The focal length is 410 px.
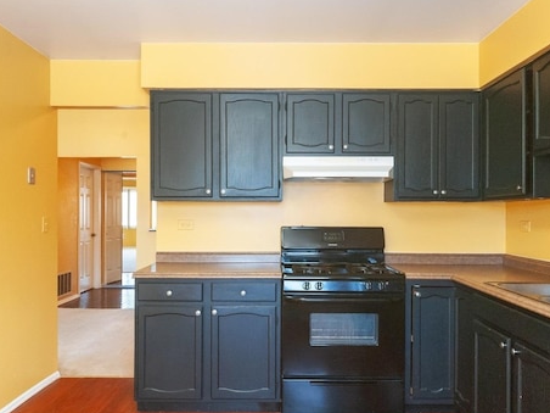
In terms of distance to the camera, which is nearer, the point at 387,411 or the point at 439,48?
the point at 387,411

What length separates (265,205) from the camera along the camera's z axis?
3.19 m

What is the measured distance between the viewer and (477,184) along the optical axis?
2.91 meters

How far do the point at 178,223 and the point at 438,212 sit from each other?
203 cm

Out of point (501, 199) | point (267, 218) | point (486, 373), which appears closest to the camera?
point (486, 373)

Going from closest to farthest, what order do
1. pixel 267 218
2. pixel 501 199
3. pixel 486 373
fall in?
1. pixel 486 373
2. pixel 501 199
3. pixel 267 218

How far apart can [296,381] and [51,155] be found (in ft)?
8.22

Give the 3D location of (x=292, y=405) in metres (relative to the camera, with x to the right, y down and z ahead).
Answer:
(0.11, 1.25, 2.54)

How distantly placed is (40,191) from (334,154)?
219 centimetres

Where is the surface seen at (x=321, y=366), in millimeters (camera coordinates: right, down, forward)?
(292, 999, 2541)

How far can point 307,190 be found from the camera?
3193 mm

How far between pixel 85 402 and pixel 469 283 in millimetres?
2613

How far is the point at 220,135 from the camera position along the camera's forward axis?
2.90 meters

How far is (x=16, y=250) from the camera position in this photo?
275 cm

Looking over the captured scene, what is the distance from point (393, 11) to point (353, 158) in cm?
94

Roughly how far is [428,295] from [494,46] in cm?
174

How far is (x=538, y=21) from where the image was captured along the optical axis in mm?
2409

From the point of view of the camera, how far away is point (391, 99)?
2.94m

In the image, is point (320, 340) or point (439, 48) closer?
point (320, 340)

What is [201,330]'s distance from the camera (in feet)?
8.47

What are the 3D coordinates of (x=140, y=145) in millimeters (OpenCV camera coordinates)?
(-1778, -799, 5382)

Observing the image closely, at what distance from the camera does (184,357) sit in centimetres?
258
